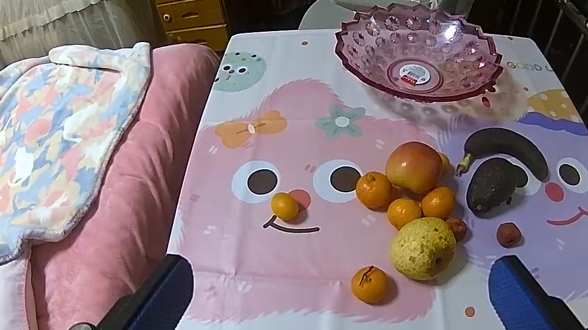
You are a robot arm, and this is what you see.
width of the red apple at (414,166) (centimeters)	6.3
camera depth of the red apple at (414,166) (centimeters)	39.7
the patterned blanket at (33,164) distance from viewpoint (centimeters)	64.2
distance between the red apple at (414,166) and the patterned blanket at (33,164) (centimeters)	87.8
